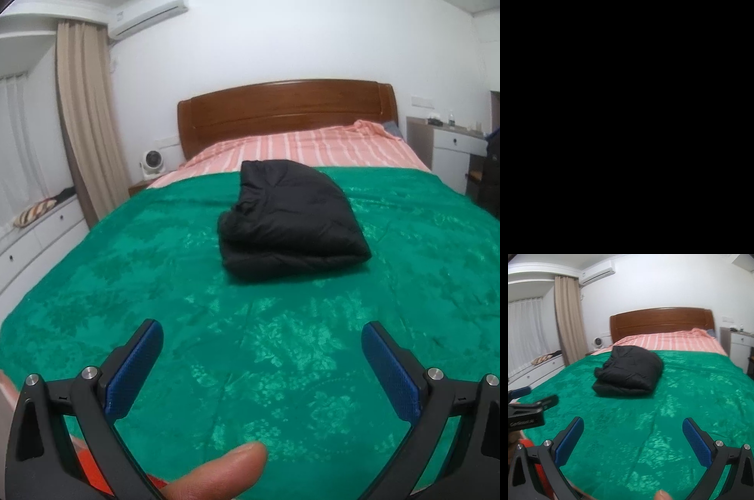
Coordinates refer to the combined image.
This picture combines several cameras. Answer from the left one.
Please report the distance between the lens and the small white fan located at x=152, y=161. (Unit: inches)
Estimated at 78.8 inches.
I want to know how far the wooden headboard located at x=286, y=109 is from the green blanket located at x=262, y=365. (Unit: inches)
My estimate is 73.8 inches.
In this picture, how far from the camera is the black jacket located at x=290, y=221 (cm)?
Close to 37.1 centimeters.
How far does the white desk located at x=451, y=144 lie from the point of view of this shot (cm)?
Roughly 116.4 centimeters.
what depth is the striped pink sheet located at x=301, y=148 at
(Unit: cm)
About 143.8 centimeters from the camera.
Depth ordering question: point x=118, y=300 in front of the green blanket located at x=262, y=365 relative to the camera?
No.
